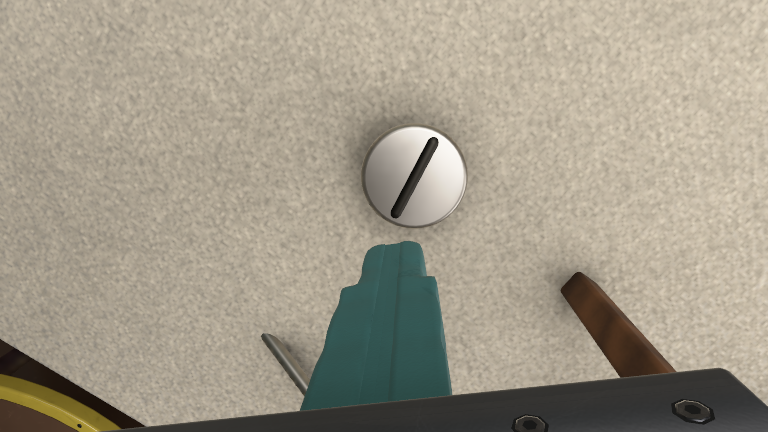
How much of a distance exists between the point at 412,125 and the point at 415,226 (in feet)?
0.237

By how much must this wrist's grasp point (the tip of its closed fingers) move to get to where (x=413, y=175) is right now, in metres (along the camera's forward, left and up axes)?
(0.144, -0.015, 0.050)

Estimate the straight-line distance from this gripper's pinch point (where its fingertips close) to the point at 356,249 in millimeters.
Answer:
208

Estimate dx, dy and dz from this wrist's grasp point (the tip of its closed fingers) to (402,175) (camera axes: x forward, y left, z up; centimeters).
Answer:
(14.6, -0.8, 5.0)

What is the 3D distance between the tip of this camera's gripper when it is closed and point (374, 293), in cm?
4.7

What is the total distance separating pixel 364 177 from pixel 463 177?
0.069 metres

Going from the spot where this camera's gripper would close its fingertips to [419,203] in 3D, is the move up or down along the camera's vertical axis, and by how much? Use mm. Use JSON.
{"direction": "up", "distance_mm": 31}

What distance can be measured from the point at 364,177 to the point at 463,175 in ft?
0.228

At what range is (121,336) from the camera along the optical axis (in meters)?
0.427

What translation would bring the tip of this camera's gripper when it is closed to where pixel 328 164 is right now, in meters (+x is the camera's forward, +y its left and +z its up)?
(0.188, 0.049, 0.063)

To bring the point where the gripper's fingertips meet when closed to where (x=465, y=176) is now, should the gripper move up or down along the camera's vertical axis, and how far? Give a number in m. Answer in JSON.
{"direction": "up", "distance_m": 0.049}

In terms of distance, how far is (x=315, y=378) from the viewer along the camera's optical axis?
0.101 metres

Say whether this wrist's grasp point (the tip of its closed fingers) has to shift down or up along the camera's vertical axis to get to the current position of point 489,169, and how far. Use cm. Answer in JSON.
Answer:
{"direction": "up", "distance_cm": 5.8}

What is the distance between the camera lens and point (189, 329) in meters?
0.421

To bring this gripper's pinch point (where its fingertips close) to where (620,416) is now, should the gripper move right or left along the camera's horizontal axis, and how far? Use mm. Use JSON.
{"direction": "right", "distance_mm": 26}

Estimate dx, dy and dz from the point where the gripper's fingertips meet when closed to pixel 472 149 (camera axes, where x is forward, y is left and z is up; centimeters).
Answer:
(17.8, -6.3, 7.3)

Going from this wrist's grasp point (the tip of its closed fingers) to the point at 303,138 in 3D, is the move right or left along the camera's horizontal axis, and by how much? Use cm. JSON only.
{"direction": "left", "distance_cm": 6.8}

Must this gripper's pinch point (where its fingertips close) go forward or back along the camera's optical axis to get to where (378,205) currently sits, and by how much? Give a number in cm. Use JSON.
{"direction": "forward", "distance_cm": 15.3}

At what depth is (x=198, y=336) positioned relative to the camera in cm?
42.3

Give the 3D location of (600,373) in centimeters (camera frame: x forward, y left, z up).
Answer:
(40.9, -18.8, -13.7)
